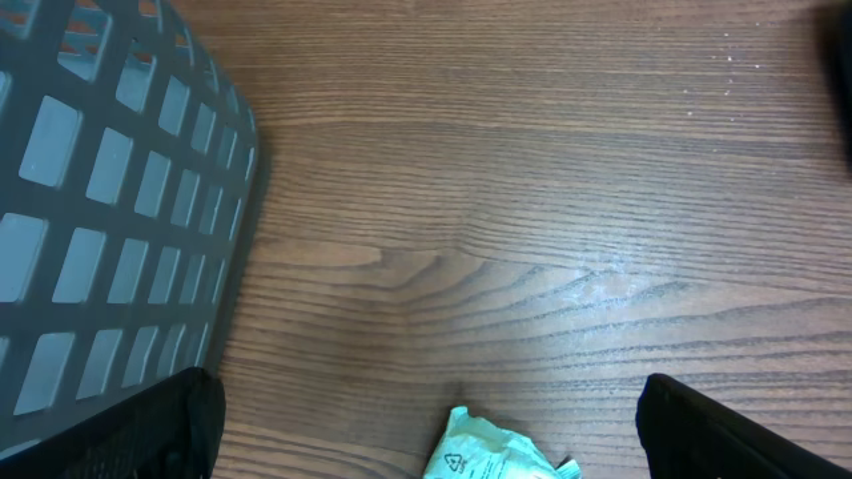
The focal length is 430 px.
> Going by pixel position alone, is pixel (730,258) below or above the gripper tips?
In the image, pixel (730,258) is above the gripper tips.
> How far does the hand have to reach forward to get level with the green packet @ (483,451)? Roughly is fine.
88 millimeters ahead.
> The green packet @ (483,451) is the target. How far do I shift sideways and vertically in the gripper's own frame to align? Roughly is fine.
Move the gripper 31 millimeters right and 133 millimeters down.
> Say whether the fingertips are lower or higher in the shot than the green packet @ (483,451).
In the shot, the fingertips appear higher than the green packet @ (483,451).
